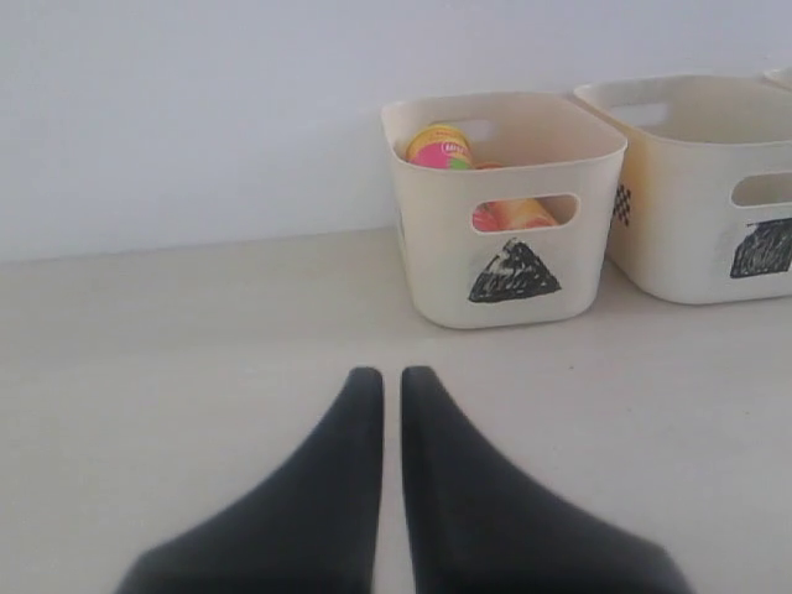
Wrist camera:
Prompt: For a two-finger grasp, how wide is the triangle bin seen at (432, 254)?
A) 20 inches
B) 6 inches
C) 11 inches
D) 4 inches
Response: B) 6 inches

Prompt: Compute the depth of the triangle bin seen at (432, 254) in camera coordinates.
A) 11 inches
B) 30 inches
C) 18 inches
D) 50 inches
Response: C) 18 inches

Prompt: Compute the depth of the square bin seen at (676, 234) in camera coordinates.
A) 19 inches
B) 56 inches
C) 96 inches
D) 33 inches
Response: A) 19 inches

